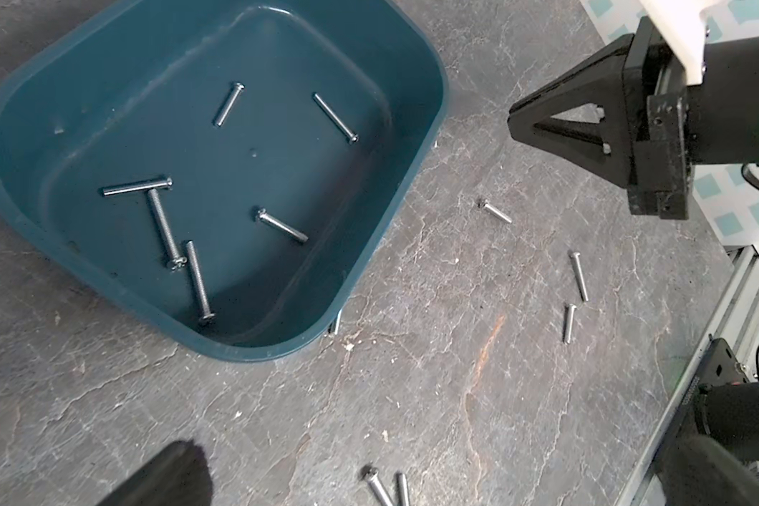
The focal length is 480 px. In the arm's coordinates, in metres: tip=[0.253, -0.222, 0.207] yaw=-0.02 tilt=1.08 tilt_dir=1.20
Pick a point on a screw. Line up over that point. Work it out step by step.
Screw: pixel (369, 472)
Where the gripper would land: (219, 480)
Offset right in the picture: about 0.084 m
Offset up in the picture: about 0.004 m
Picture right, in the arm's axes = (cos(yaw), sin(yaw)) = (cos(-0.02), sin(-0.02)) = (1.000, -0.020)
Picture up, in the arm's axes = (-sin(yaw), cos(yaw)) = (0.020, 1.000)
Move = offset right * picture right + offset up * picture up = 0.084 * (1.000, -0.020) + 0.004 * (0.020, 1.000) = (0.084, 0.002) m
New position = tip + move = (0.253, -0.222) + (0.084, 0.002) = (0.337, -0.220) m
Length of the move = sqrt(0.084^2 + 0.002^2) = 0.084 m
Lined up before moving (within 0.02 m)? 0.084 >= 0.02, so no
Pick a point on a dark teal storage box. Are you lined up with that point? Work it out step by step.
Dark teal storage box: pixel (264, 13)
Where the gripper would land: (219, 480)
Offset right in the picture: about -0.028 m, ignoring height (the point only appears right of the landing spot because of the viewpoint)
Offset up in the picture: about 0.276 m
Picture right, in the arm's axes = (cos(yaw), sin(yaw)) = (cos(-0.02), sin(-0.02)) = (1.000, -0.020)
Picture up, in the arm's axes = (-sin(yaw), cos(yaw)) = (0.020, 1.000)
Move = offset right * picture right + offset up * picture up = -0.028 * (1.000, -0.020) + 0.276 * (0.020, 1.000) = (-0.022, 0.277) m
New position = tip + move = (0.253, -0.222) + (-0.022, 0.277) = (0.231, 0.055) m
Length of the move = sqrt((-0.022)^2 + 0.277^2) = 0.278 m
Lined up (within 0.02 m)? 0.278 >= 0.02, so no
